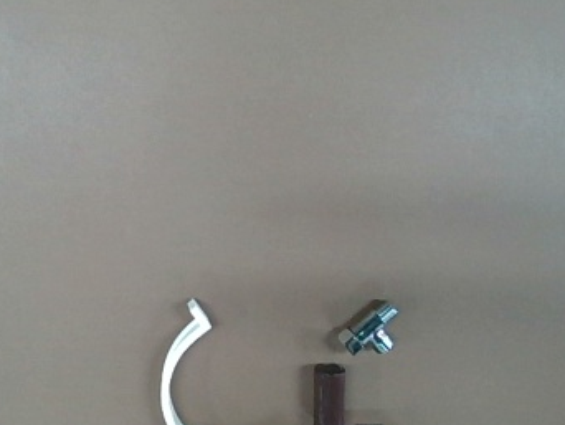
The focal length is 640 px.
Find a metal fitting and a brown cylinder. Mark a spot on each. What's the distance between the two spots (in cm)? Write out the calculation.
Metal fitting: pixel (362, 334), depth: about 59.4 cm
Brown cylinder: pixel (329, 376), depth: about 59.2 cm
Offset across the image: about 4.9 cm
Depth offset = 59.4 - 59.2 = 0.2 cm
Straight-line distance = sqrt(offset across the image^2 + depth offset^2) = sqrt(4.9^2 + 0.2^2) = 4.9 cm
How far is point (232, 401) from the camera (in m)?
0.618
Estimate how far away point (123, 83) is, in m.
0.578
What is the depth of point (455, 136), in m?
0.593
